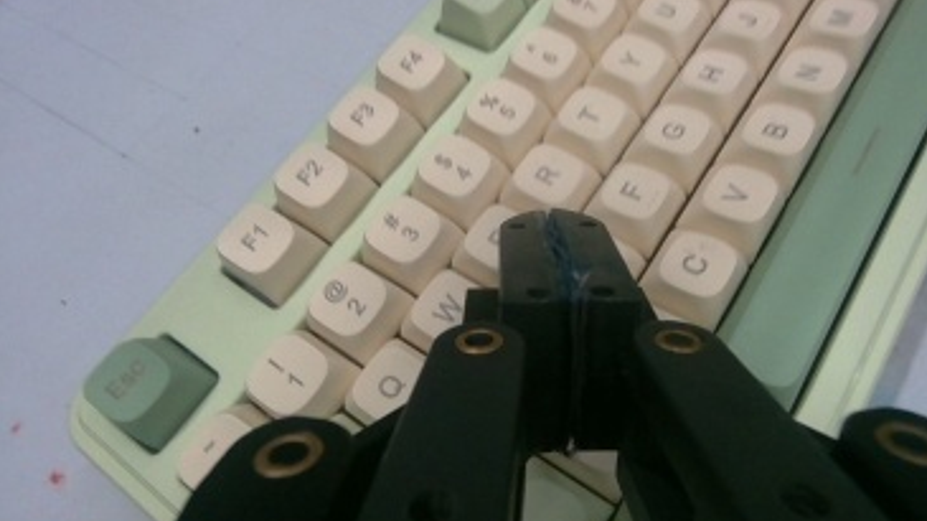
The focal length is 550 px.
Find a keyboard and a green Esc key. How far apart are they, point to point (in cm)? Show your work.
Keyboard: pixel (753, 123), depth ≈ 12.1 cm
Green Esc key: pixel (148, 382), depth ≈ 11.0 cm
Difference across the image ≈ 13.7 cm
Depth difference = 12.1 − 11.0 = 1.1 cm
Straight-line distance = √(difference across the image² + depth difference²) = √(13.7² + 1.1²) = 13.7 cm
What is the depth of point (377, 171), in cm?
13.1
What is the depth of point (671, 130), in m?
0.123
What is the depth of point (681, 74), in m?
0.130
